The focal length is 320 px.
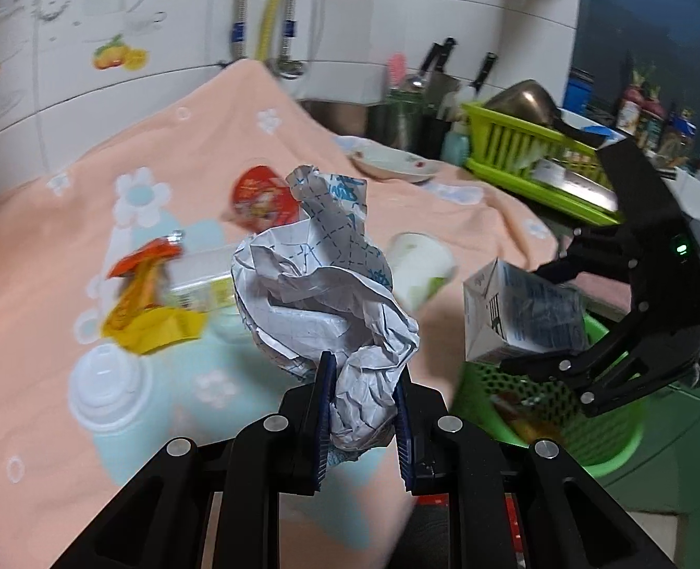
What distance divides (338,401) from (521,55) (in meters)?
0.937

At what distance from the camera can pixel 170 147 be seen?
0.423 m

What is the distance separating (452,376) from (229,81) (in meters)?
0.565

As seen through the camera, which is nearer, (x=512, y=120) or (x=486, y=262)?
(x=486, y=262)

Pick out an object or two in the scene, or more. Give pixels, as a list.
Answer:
- crumpled paper [323,293]
- peach cloth [47,257]

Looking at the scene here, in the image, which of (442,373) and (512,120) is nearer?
(442,373)

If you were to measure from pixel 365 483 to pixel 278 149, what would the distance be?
49.7 centimetres

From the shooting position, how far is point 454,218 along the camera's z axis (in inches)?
18.13

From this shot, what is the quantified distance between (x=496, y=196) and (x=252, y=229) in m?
0.404

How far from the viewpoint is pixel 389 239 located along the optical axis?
415 millimetres

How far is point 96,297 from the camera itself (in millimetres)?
291

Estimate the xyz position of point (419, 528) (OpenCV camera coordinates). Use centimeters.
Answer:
(7.1, 26.3, 26.7)

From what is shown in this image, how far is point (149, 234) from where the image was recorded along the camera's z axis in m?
0.394

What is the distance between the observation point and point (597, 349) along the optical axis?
14.2 cm

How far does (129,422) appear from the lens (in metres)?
0.191

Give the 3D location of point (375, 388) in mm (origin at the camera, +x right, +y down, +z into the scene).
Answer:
(8, 35, 104)

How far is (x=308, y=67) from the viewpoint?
678 millimetres

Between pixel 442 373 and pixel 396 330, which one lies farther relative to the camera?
pixel 442 373
